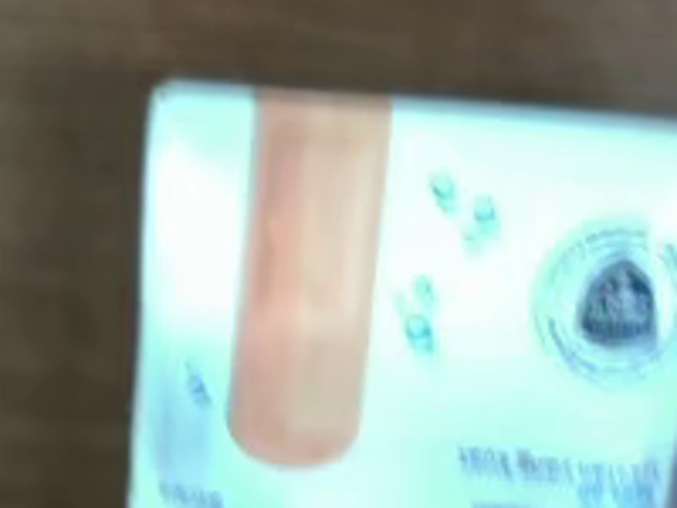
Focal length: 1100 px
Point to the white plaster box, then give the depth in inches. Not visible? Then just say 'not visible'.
(428, 441), 6.6 inches
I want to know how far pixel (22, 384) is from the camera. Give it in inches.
7.9 inches
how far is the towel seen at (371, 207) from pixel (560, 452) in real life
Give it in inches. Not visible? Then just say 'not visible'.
not visible
